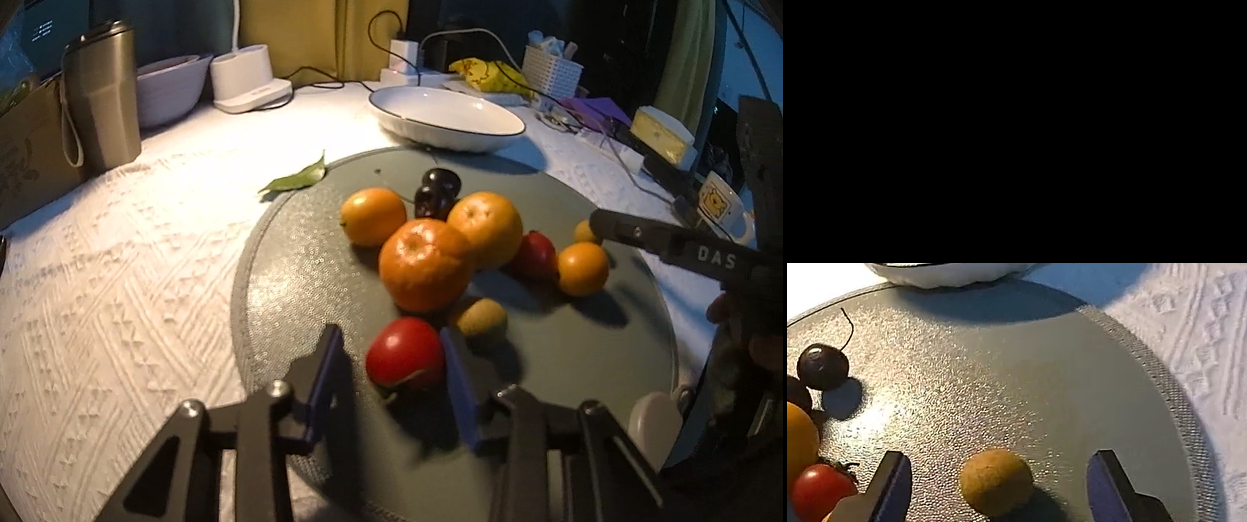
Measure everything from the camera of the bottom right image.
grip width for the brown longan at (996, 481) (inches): 1
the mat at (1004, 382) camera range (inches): 8
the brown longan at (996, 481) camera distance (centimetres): 14
